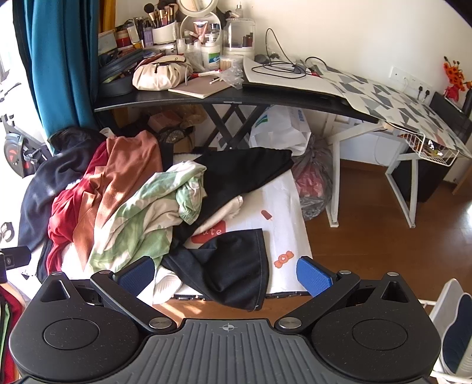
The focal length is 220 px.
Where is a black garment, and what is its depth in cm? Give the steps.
Location: (228, 268)
Endpoints: (178, 277), (268, 268)
Size in pixels = √((268 - 178)² + (277 - 268)²) = 90 px
Real size ≈ 22.8 cm
Distance from the camera = focal length · real size / size in pixels = 220 · 22.8 / 90 = 55.7 cm
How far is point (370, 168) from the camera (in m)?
1.59
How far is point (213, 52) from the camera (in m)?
0.83
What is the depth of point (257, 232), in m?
0.62
